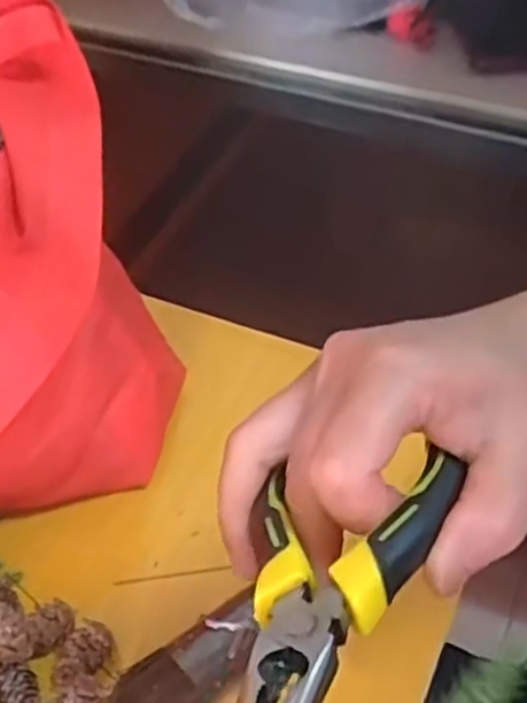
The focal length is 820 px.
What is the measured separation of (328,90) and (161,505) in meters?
0.386

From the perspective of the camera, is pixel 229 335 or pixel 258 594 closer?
pixel 258 594

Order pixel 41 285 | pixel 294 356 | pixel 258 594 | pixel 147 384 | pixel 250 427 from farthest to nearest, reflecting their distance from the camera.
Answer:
pixel 294 356 > pixel 147 384 > pixel 41 285 > pixel 250 427 > pixel 258 594

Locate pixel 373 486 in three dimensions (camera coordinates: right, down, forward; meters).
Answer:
(0.030, 0.037, 0.225)

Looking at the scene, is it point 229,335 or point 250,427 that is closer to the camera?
point 250,427

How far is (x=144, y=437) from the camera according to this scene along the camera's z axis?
0.466 metres

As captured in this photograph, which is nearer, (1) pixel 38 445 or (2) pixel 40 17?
(1) pixel 38 445

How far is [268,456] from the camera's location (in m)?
0.266

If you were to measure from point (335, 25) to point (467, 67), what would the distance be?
11.2 centimetres

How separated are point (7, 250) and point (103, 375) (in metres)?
0.082

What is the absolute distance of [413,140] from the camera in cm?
67.4

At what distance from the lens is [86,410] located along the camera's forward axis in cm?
43.3

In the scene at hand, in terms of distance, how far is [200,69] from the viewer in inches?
28.19

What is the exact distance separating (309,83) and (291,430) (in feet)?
1.625

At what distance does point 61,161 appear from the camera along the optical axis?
1.415 ft

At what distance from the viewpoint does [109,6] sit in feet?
2.522

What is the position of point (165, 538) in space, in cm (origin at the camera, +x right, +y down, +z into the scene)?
(-5.6, 10.8, 45.9)

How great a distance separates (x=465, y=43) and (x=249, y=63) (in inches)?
6.84

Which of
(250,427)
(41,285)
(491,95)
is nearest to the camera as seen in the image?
(250,427)

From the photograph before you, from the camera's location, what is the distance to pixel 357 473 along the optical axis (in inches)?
8.73

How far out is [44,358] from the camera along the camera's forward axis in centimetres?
38.5

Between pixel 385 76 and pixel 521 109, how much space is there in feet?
0.355

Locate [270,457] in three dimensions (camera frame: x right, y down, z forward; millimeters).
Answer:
(2, 35, 266)
